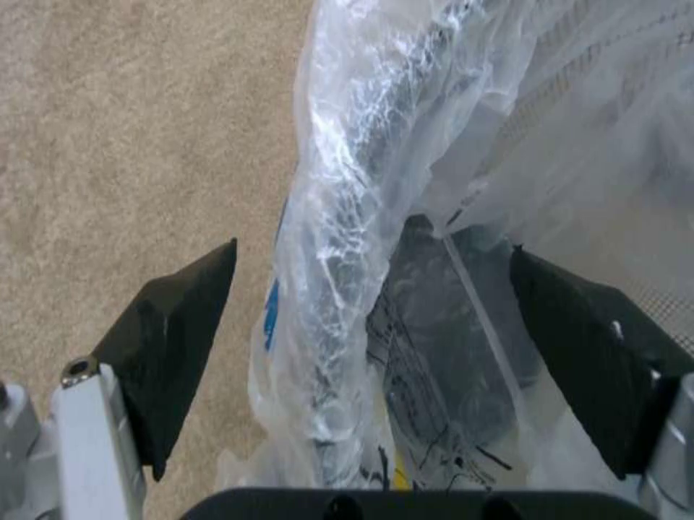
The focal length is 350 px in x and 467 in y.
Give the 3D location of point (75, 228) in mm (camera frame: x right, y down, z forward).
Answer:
(-290, -29, 377)

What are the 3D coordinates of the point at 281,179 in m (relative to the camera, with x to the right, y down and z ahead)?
(-0.068, -0.069, 0.386)

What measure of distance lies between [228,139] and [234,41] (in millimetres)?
87

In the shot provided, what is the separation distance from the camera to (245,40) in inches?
15.70

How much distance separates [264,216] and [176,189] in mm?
100

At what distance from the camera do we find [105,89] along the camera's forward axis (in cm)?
39.0

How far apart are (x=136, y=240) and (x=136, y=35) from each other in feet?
0.577

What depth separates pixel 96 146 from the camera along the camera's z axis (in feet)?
1.263

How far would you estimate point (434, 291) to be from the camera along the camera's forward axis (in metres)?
0.348

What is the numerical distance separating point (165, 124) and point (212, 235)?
0.110 m

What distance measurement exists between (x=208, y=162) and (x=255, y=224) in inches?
2.98

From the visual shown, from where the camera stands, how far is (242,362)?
1.170ft

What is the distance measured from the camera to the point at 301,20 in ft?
1.328

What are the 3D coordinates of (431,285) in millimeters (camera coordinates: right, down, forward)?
(87, 16, 349)

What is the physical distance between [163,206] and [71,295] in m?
0.118

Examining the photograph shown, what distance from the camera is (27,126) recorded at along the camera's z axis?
38.4 centimetres

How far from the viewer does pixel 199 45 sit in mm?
397

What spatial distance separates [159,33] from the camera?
395 millimetres
